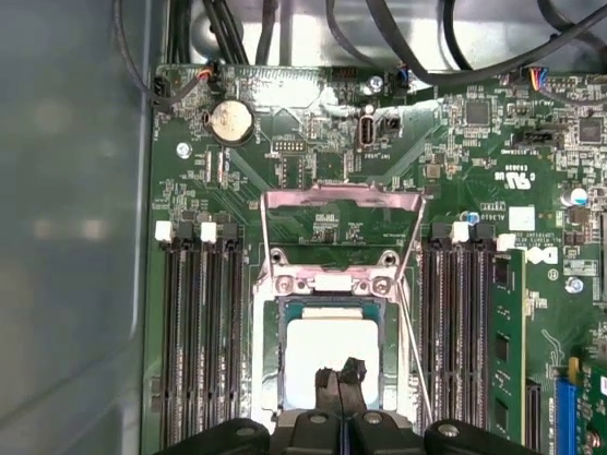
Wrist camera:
Suppose the image is mirrored top-to-bottom; is the coin cell battery @ column 228, row 121 then positioned lower in it than the cpu?
yes
In image coordinates where y increases downward, which object has the smaller y value: the coin cell battery @ column 228, row 121 or the cpu?
the coin cell battery
